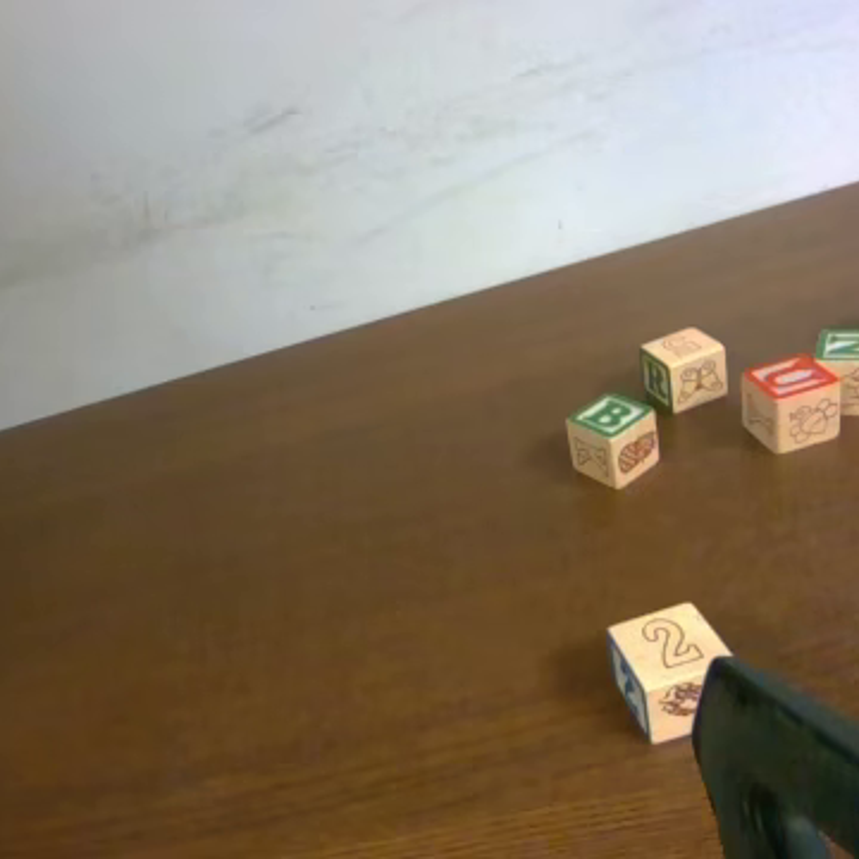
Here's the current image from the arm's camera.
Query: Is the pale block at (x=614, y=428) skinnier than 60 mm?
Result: Yes.
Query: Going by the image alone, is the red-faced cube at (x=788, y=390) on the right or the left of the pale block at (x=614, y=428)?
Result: Right.
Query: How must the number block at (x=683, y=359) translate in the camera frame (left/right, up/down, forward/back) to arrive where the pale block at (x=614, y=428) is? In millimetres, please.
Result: Left 47 mm / down 35 mm / back 31 mm.
